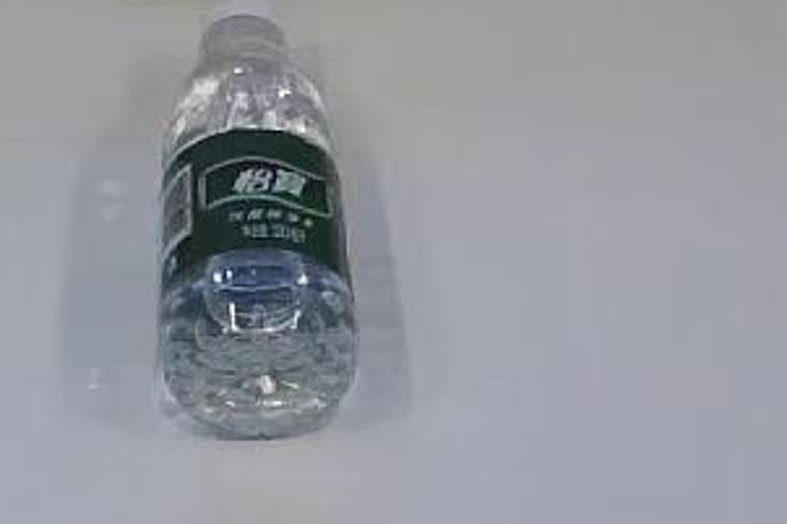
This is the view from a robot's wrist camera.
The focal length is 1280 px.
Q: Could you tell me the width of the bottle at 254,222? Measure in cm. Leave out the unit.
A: 5.8
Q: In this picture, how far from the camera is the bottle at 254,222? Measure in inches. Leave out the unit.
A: 15.0
